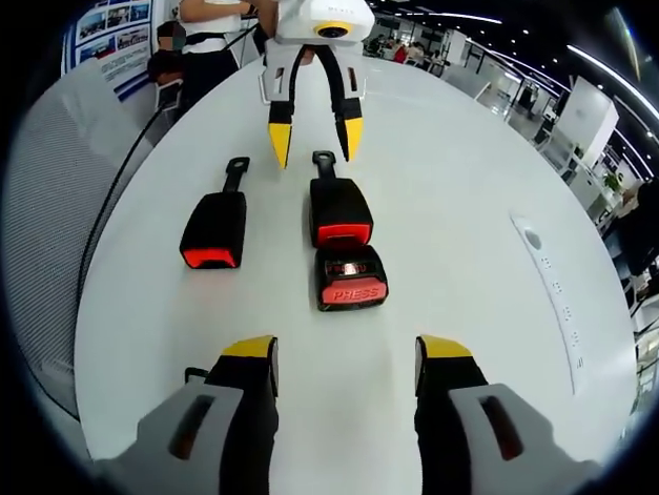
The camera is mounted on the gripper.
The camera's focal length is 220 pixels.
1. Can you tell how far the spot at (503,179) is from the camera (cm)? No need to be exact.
Somewhere near 32 cm.
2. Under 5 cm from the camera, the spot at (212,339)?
No
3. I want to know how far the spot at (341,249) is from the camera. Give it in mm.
It's about 164 mm away.
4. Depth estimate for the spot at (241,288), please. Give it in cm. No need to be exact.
The depth is 16 cm.
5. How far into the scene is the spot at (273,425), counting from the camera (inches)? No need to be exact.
Looks like 3 in.
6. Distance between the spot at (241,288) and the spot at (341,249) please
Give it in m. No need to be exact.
0.08 m or so.
